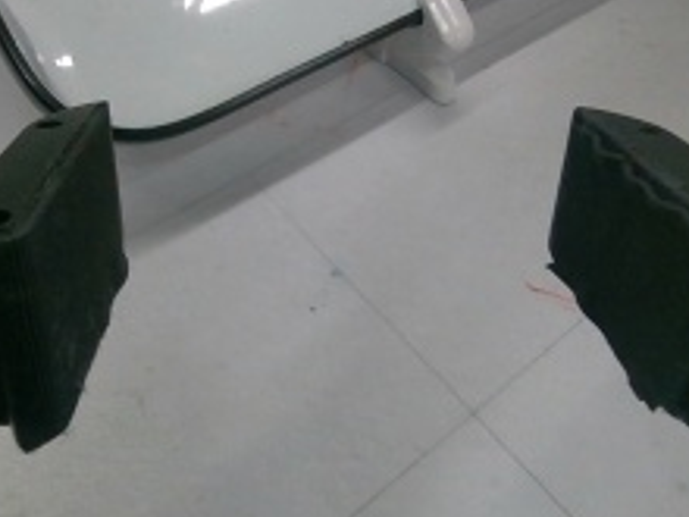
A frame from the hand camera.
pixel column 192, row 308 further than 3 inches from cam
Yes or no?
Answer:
Yes.
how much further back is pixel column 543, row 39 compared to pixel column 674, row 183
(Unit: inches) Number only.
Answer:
6.3
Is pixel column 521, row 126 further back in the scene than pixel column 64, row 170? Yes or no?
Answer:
Yes.
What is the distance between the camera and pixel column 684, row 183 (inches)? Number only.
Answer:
3.5
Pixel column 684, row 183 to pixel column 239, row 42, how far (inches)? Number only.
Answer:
4.8
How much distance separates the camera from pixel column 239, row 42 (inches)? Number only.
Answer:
6.9
